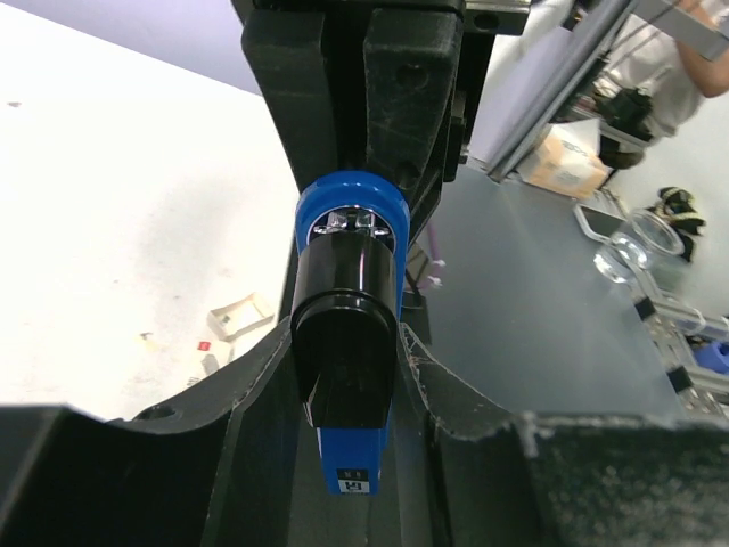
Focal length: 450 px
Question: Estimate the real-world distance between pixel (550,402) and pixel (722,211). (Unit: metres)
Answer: 2.254 metres

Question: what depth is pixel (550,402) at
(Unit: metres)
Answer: 0.502 metres

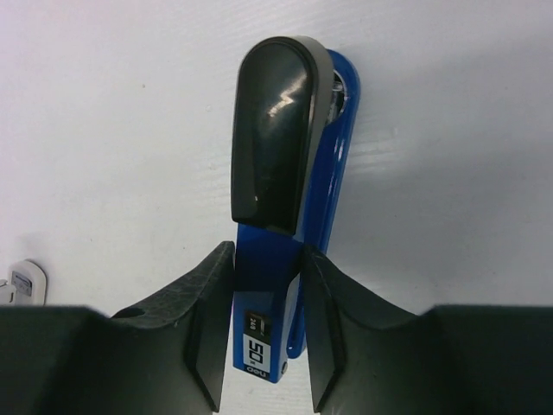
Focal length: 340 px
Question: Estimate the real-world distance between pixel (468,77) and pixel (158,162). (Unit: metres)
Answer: 0.157 metres

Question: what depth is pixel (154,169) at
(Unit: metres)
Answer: 0.194 metres

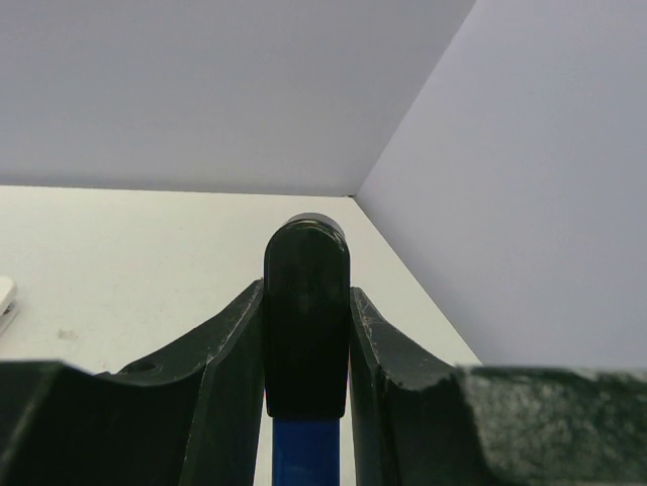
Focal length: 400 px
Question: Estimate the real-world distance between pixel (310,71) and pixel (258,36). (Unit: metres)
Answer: 0.116 metres

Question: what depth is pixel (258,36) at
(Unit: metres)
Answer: 0.570 metres

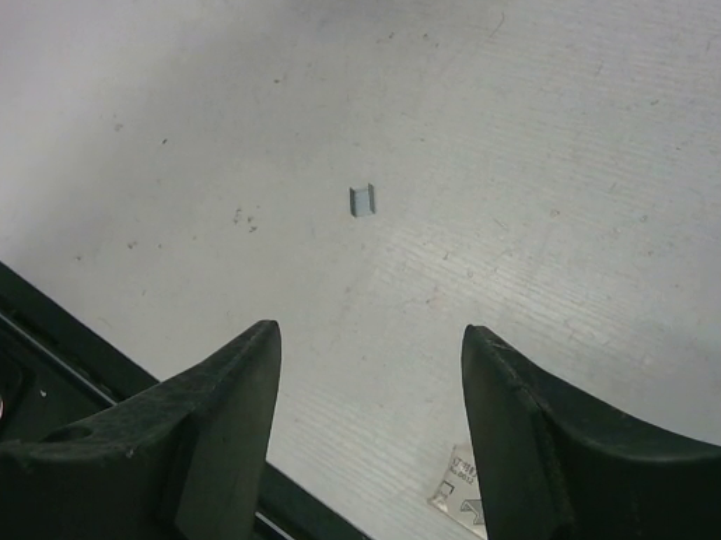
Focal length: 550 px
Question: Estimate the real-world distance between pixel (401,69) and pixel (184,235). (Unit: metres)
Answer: 0.182 metres

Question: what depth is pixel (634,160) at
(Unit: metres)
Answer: 0.275 metres

